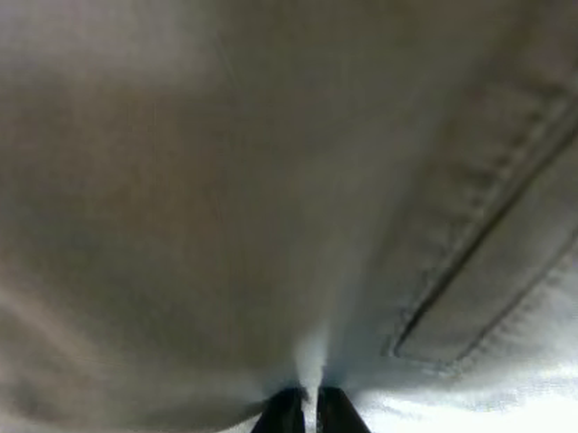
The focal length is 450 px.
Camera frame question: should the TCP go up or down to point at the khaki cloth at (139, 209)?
Move up in the image.
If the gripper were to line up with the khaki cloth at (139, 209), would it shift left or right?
The khaki cloth at (139, 209)? left.
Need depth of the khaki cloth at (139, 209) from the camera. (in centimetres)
Around 7.4 cm.
